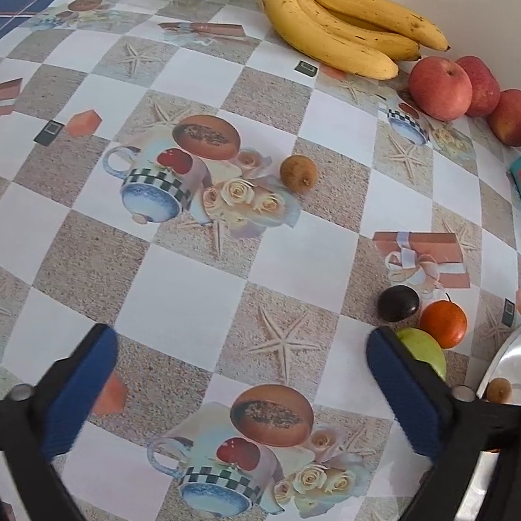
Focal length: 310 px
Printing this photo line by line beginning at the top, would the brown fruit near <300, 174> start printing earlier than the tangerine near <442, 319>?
yes
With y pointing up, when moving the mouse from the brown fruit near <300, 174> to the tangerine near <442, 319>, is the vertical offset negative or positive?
negative
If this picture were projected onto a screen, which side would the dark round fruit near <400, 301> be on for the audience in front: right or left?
right
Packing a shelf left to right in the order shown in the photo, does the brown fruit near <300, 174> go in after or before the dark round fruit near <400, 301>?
before
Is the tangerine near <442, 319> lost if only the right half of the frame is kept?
no
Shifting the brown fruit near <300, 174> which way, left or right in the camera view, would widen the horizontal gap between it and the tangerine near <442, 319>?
left
